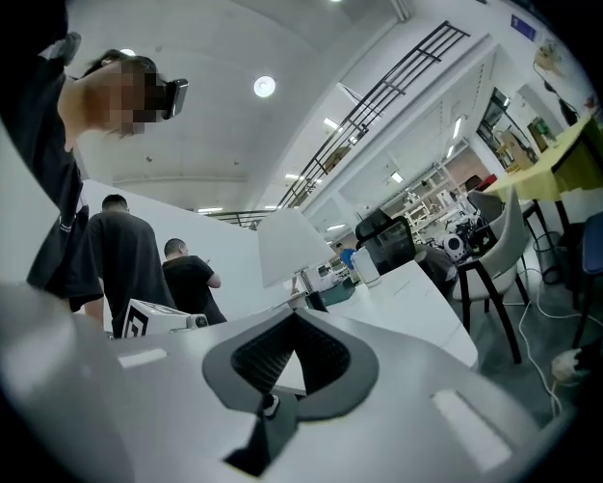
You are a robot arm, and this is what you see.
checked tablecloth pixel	Not visible
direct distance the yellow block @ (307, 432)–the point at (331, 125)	Not in this picture
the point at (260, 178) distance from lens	5.33 metres
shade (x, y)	(296, 246)
